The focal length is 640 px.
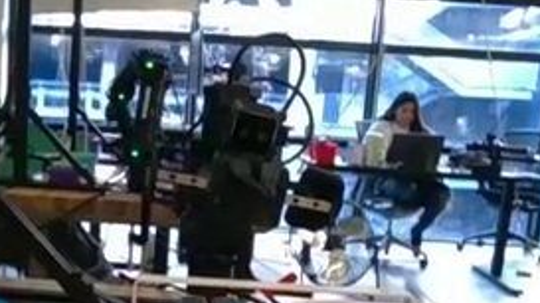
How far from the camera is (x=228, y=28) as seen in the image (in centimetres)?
480.5

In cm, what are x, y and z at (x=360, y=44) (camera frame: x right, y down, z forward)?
(61.7, -74.6, 486.5)

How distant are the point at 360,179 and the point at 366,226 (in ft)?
1.19

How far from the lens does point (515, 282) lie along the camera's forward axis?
4.80 metres

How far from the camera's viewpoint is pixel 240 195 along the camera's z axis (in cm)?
59.5

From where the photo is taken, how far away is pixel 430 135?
15.046 ft

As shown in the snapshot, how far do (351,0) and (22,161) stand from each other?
3.38 m

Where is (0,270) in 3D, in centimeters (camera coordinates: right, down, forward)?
(-39.7, 17.3, 89.5)

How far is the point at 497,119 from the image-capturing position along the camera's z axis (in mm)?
4947

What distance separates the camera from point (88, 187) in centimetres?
184.4

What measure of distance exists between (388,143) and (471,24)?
42.96 inches

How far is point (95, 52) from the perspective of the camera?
470.0 centimetres

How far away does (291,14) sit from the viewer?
4826 mm

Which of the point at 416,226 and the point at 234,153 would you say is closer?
the point at 234,153

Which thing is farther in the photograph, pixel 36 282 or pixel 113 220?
pixel 113 220

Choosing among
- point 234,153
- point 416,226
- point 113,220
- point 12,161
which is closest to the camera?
point 234,153

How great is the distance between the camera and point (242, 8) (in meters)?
4.80

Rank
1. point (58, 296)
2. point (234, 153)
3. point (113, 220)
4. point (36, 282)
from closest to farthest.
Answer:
point (234, 153)
point (58, 296)
point (36, 282)
point (113, 220)

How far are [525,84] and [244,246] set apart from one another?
461.6 centimetres

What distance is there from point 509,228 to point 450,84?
1167 mm

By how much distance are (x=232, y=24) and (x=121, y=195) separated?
3.19 m

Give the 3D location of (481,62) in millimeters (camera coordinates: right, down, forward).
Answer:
(1456, -609, 4936)

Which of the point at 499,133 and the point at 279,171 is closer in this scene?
the point at 279,171
